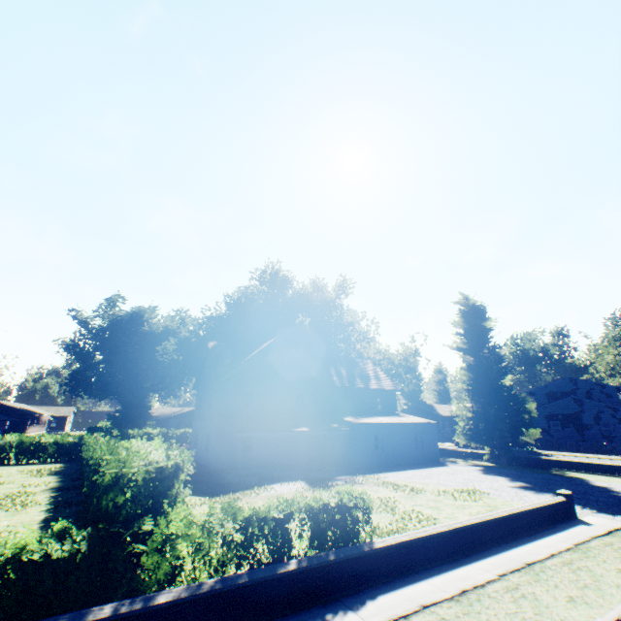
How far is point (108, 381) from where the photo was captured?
198ft

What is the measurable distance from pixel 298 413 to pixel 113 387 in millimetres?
49387

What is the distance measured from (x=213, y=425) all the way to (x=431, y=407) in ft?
162

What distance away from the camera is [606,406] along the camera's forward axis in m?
38.5

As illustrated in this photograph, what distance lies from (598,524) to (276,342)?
2343cm

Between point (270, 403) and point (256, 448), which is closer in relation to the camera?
point (256, 448)

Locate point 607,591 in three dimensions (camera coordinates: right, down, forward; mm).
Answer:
(6682, 6312, 6977)

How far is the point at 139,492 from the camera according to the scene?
6973 millimetres

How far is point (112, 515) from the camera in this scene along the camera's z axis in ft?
22.2

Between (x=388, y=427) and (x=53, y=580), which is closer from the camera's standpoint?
(x=53, y=580)

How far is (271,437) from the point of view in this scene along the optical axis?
89.5 ft

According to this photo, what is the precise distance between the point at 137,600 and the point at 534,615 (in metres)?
7.47

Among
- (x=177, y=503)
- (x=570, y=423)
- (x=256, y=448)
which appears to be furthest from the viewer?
(x=570, y=423)

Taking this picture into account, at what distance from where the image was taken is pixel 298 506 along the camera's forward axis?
25.8 ft

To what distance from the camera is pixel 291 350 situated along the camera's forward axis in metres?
30.2

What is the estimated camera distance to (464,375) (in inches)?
1168

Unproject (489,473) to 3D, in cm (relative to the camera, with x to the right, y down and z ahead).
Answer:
(1294, 1181, 2244)

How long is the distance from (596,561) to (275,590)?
8834 millimetres

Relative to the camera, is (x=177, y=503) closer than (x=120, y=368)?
Yes

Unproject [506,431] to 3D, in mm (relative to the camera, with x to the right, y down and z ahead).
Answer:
(16362, 10110, 25984)

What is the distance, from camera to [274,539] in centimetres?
719

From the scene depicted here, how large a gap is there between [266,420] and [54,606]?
20455mm

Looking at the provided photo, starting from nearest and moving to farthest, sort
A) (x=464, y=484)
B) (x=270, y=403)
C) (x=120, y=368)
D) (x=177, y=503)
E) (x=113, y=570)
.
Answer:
(x=113, y=570) < (x=177, y=503) < (x=464, y=484) < (x=270, y=403) < (x=120, y=368)
